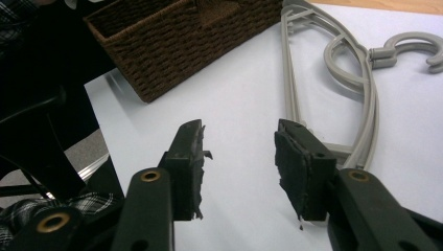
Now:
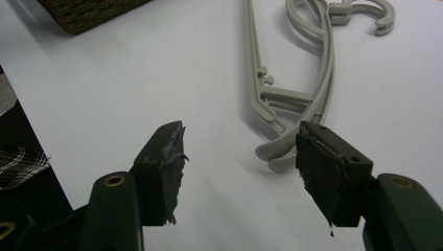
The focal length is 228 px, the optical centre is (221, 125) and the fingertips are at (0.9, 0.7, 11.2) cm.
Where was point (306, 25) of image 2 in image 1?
[343, 74]
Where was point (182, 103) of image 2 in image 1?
[231, 157]
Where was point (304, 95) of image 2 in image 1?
[347, 147]
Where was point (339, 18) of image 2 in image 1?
[382, 61]
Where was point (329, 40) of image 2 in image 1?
[369, 84]
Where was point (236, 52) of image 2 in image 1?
[278, 106]
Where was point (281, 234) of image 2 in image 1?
out of view
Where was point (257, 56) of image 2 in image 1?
[296, 105]
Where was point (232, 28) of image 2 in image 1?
[274, 83]
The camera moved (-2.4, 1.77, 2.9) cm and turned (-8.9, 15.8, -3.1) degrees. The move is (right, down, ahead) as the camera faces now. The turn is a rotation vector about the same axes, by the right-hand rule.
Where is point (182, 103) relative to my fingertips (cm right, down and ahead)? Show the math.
In image 1: (231, 157)
Lens distortion: small
With the camera's turn undone = (231, 157) rotated by (8.9, -15.8, 3.1) degrees = (166, 120)
Shift in y = 120 - 103 = 17 px
Pixels from centre = 120 - 125 = -5 px
Depth = (focal length × move down - pixels from centre × move ahead) / shift = (228 × 1.77 - (-5) × 2.9) / 17 = (403.56 - (-14.5)) / 17 = 418.06 / 17 = 24.6 cm
Right of the camera = (x - centre x) × depth / focal length = (182 - 221) × 24.6 / 228 = -4.2 cm
Down from the camera = (y - centre y) × depth / focal length = (103 - 125) × 24.6 / 228 = -2.4 cm
Offset = (right, down, depth) - fingertips = (-4.2, -2.4, 24.6) - (0.9, 0.7, 11.2) = (-5.1, -3.1, 13.4) cm
Between the fingers? no
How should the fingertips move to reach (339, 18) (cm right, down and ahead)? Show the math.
In image 1: (382, 61)
Lens distortion: small
With the camera's turn undone = (382, 61) rotated by (8.9, -15.8, 3.1) degrees = (310, 39)
Shift in x = 310 - 339 = -29 px
Pixels from centre = 310 - 221 = 89 px
Depth = (focal length × move right - pixels from centre × move ahead) / shift = (228 × (-2.4) - 89 × 2.9) / (-29) = (-547.2 - 258.1) / (-29) = -805.3 / (-29) = 27.8 cm
Right of the camera ≈ 14.5 cm
Down from the camera ≈ -13.2 cm
Offset = (right, down, depth) - fingertips = (14.5, -13.2, 27.8) - (0.9, 0.7, 11.2) = (13.6, -13.9, 16.6) cm
Between the fingers? no
